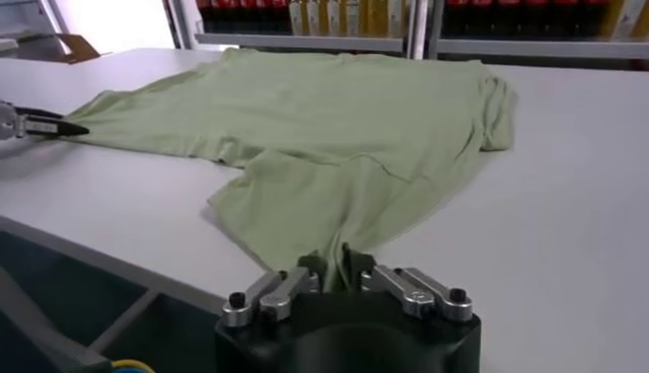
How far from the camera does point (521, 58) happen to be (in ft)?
3.74

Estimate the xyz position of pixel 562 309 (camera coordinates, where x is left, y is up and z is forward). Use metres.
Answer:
(-0.148, -0.075, 0.211)

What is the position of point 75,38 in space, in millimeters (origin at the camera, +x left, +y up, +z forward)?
(1866, 1126, 2462)

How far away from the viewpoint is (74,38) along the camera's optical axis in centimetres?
246.8

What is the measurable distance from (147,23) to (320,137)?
247.0cm

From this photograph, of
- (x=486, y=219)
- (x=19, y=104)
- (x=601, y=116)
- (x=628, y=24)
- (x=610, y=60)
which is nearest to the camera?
(x=486, y=219)

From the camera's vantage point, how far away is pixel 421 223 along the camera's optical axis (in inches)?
11.11

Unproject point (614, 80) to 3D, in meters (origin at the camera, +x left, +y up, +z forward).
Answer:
(-0.436, 0.168, 0.509)

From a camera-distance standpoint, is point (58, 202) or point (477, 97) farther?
point (477, 97)

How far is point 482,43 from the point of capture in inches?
39.76

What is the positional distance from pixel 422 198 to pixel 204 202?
19.9 cm

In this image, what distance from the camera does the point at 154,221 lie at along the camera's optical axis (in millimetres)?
290

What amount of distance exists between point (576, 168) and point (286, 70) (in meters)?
0.48

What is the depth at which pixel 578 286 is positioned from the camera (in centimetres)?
22.4

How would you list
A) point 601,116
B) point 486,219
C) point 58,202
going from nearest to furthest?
1. point 486,219
2. point 58,202
3. point 601,116

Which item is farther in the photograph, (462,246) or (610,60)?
(610,60)

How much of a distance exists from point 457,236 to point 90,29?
3.19 m

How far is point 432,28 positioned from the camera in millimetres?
1045

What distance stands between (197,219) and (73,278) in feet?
4.17

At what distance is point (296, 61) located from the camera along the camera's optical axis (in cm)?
66.5

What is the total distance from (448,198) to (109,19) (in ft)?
9.63

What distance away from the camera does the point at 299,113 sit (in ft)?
1.52

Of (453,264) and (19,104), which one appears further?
(19,104)
